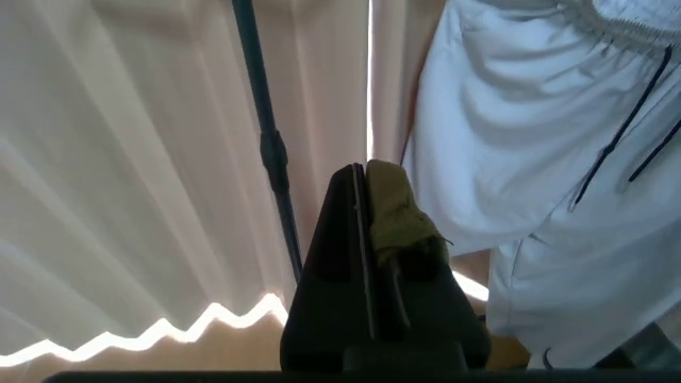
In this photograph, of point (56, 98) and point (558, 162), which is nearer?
point (558, 162)

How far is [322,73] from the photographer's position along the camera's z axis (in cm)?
58.2

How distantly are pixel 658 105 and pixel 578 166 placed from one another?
10.9cm

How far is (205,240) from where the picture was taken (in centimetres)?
81.0

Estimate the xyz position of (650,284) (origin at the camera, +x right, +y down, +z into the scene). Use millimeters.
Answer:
(444, 129, 485)

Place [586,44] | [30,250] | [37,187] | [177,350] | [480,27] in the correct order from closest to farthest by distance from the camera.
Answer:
[586,44]
[480,27]
[37,187]
[30,250]
[177,350]

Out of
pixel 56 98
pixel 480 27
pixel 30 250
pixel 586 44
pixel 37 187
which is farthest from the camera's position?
pixel 30 250

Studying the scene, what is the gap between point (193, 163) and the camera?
660 mm

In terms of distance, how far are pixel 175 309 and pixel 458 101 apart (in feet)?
3.247

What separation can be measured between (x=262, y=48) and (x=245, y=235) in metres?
0.481

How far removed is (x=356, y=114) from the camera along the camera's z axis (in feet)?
1.999

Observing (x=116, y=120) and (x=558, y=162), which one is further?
(x=116, y=120)

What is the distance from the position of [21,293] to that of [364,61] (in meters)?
1.026

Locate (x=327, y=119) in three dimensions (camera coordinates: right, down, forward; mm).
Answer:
(-17, -137, 650)

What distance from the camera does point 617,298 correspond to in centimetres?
53.5

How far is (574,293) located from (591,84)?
1.229 ft

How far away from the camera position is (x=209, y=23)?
0.488 meters

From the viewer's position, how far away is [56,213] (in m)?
0.712

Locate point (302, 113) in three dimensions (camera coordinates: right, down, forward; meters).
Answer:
(-0.064, -0.152, 0.663)

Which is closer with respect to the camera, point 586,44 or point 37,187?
point 586,44

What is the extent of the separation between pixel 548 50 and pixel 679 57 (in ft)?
0.389

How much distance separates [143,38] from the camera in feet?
1.623

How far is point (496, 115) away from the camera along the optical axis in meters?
0.515
